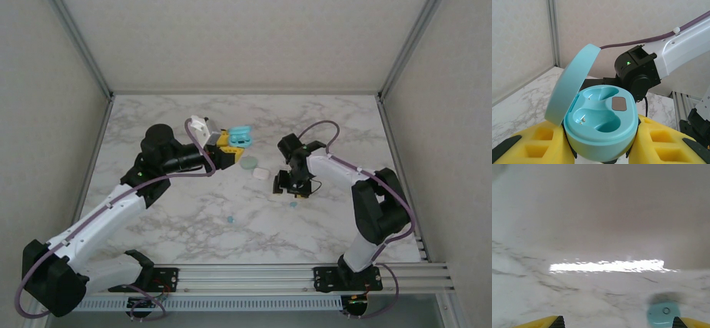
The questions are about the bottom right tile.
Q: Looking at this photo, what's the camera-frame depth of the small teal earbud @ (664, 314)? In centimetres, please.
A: I'd estimate 11 centimetres.
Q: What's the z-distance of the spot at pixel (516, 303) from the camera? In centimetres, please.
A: It's roughly 15 centimetres from the lens.
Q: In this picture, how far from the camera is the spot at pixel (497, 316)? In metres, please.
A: It's 0.17 metres away.
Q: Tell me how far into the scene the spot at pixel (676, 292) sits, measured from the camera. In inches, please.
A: The camera is 5 inches from the spot at pixel (676, 292).
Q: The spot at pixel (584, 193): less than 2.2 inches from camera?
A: No.
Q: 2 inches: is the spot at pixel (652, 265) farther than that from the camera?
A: Yes.
